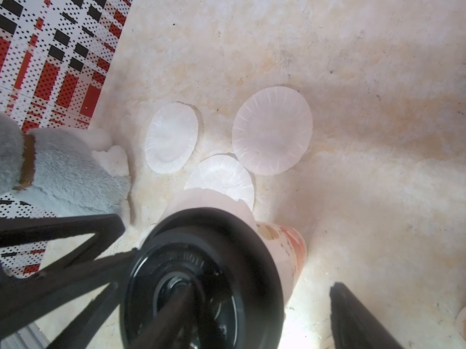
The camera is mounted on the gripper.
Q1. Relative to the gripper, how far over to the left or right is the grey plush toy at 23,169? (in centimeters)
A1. Left by 31.7 centimeters.

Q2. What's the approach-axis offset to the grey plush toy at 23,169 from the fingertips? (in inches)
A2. ~7.5 inches.

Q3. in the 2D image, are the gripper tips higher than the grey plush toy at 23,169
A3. No.

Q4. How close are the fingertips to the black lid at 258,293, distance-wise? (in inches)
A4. ~0.4 inches.

